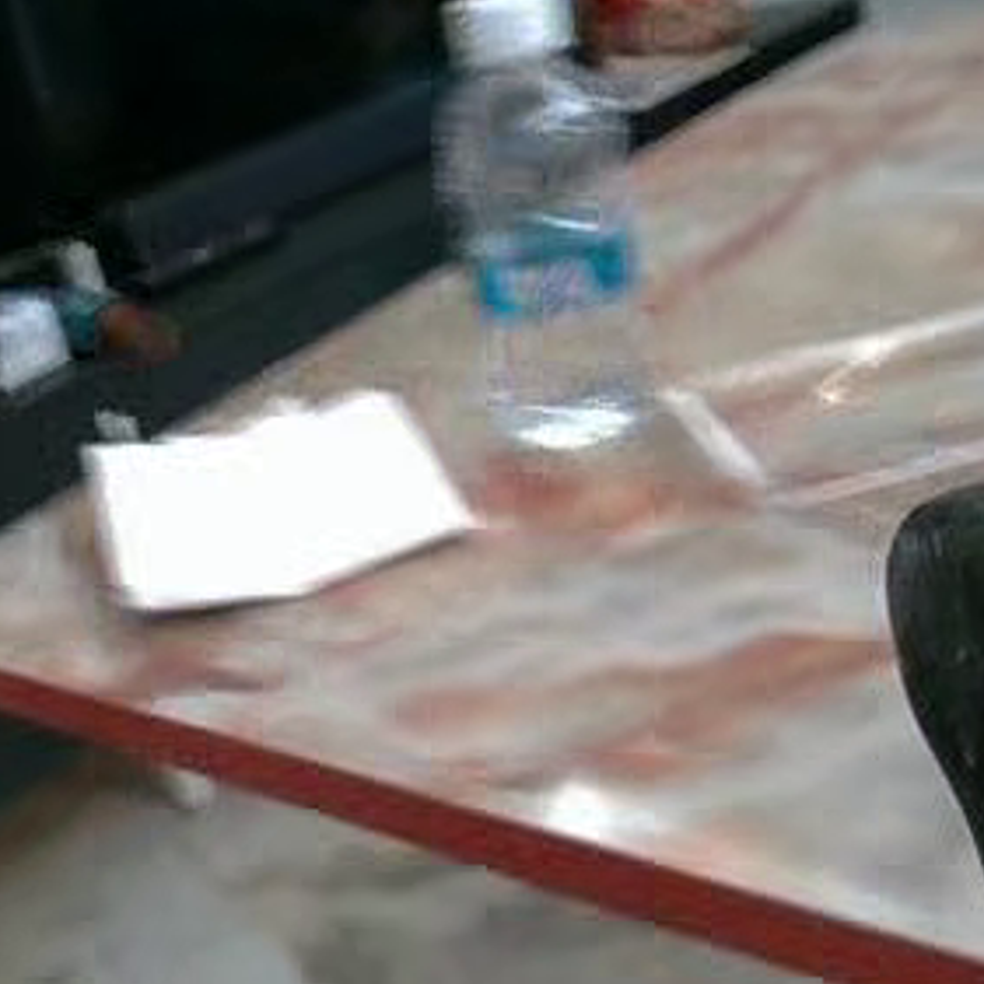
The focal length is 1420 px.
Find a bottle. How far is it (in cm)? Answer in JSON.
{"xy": [534, 138], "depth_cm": 44.5}
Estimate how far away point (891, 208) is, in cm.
61.6
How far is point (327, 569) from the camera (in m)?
0.448
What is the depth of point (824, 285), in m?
0.555
